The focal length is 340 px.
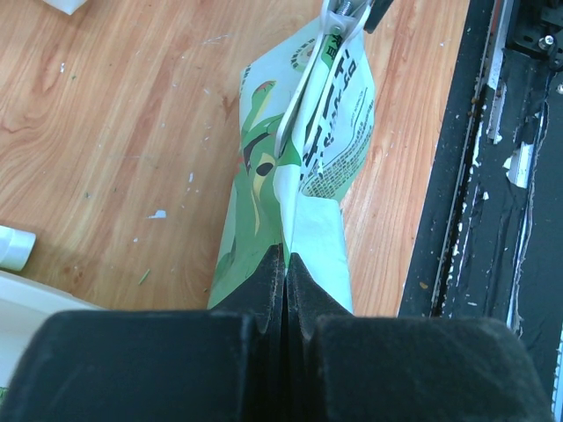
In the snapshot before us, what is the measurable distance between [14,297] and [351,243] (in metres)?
0.243

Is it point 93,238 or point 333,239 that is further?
point 93,238

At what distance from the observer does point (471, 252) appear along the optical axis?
32.1 cm

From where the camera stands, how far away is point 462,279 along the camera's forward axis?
0.316 m

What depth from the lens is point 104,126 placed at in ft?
0.981

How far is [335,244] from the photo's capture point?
0.191 m

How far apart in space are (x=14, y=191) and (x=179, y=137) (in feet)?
0.463

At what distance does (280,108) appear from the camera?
17.8 cm

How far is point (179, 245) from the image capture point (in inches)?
11.45

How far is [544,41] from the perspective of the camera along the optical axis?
13.96 inches

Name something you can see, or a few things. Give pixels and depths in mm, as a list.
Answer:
- bag (264, 176): 153 mm
- clip (339, 22): 154 mm
- box (13, 303): 192 mm

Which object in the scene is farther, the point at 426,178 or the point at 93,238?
the point at 426,178

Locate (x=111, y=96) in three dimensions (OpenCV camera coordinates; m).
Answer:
(-0.157, -0.105, 0.304)

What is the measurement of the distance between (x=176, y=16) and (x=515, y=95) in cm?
35.1

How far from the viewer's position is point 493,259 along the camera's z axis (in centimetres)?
32.1

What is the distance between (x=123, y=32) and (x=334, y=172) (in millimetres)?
251

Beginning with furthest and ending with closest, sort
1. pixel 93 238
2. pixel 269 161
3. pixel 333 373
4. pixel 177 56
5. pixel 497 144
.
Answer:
pixel 497 144 → pixel 177 56 → pixel 93 238 → pixel 269 161 → pixel 333 373

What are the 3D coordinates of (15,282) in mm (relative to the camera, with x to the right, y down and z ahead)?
(-156, 39, 194)
